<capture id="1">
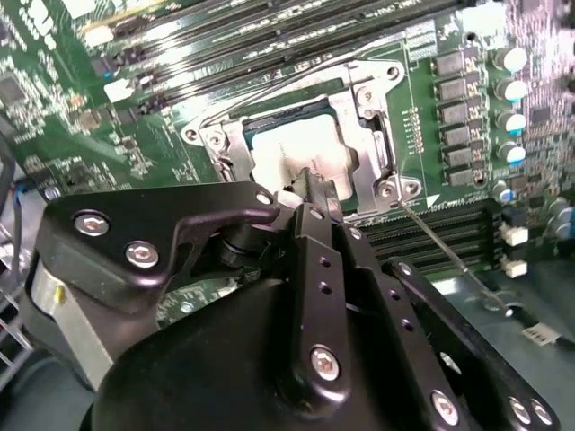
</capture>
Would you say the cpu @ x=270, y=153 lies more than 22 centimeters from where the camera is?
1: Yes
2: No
2
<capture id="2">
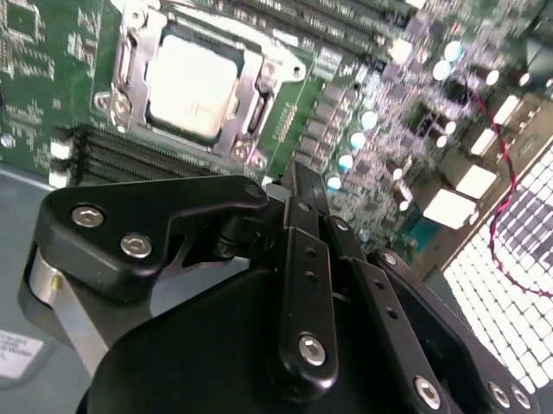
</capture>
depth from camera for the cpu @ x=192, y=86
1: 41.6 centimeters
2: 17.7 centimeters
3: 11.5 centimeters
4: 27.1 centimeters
2
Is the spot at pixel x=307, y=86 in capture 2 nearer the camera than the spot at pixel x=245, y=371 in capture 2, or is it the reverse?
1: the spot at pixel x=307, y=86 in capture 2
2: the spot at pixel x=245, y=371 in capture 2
2
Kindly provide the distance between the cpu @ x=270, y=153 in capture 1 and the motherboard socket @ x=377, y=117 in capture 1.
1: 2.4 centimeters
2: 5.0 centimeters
2
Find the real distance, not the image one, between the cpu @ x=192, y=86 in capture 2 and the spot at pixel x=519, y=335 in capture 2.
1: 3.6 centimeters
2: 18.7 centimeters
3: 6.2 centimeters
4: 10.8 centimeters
2
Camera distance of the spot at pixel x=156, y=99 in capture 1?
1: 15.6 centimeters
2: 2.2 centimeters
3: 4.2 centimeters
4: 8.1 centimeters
1
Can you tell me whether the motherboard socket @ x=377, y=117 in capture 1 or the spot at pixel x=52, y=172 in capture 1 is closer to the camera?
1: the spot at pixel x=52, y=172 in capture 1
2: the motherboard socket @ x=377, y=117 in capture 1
2
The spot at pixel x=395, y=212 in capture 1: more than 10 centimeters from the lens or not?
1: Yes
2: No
1
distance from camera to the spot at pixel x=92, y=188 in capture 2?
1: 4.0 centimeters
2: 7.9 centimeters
2
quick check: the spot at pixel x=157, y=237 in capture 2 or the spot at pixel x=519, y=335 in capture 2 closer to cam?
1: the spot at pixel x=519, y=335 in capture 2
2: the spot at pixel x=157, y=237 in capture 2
2
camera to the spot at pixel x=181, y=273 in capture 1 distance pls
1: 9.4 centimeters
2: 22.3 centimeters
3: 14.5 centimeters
1
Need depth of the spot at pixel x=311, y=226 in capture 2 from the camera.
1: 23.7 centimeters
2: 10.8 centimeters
2
